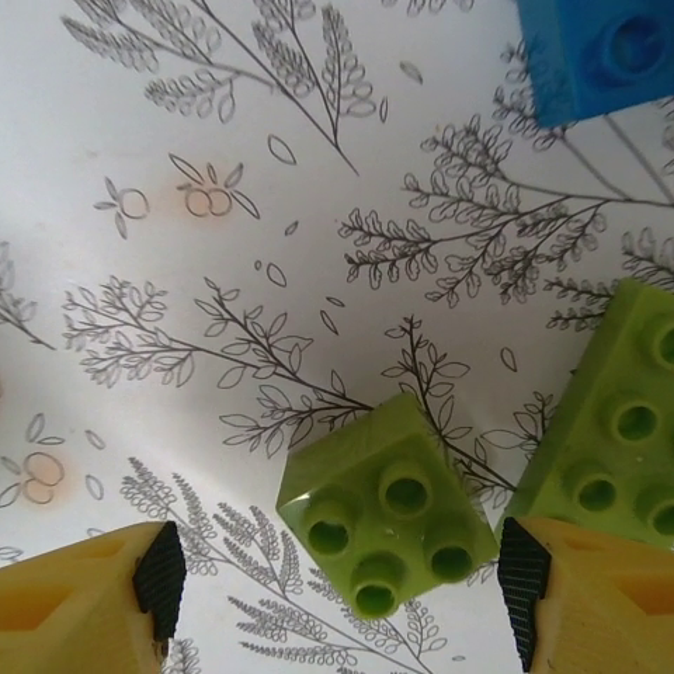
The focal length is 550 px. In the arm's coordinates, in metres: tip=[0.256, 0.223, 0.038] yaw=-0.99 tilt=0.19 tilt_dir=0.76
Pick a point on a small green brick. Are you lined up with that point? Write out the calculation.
Small green brick: at (374, 501)
Where the gripper would land: (342, 543)
Error right in the picture ≈ 0.005 m
Error up in the picture ≈ 0.006 m
Picture right, in the arm's axes = (cos(yaw), sin(yaw)) = (cos(-0.99), sin(-0.99)) = (0.549, -0.836)
Picture up, in the arm's axes = (-sin(yaw), cos(yaw)) = (0.836, 0.549)
Move = error right · picture right + error up · picture up = 0.005 · (0.549, -0.836) + 0.006 · (0.836, 0.549) = (0.008, -0.001) m
Target = tip + move = (0.256, 0.223) + (0.008, -0.001) = (0.264, 0.222) m
Length of the move = √(0.008² + (-0.001)²) = 0.008 m
Lined up (within 0.02 m)? 0.008 < 0.02, so yes
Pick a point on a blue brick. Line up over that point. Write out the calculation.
Blue brick: at (604, 56)
Where the gripper would land: (342, 543)
Error right in the picture ≈ 0.038 m
Error up in the picture ≈ 0.076 m
Picture right, in the arm's axes = (cos(yaw), sin(yaw)) = (cos(-0.99), sin(-0.99)) = (0.549, -0.836)
Picture up, in the arm's axes = (-sin(yaw), cos(yaw)) = (0.836, 0.549)
Move = error right · picture right + error up · picture up = 0.038 · (0.549, -0.836) + 0.076 · (0.836, 0.549) = (0.084, 0.010) m
Target = tip + move = (0.256, 0.223) + (0.084, 0.010) = (0.340, 0.233) m
Length of the move = √(0.084² + 0.010²) = 0.085 m
Lined up to begin with (within 0.02 m)? 0.085 ≥ 0.02, so no
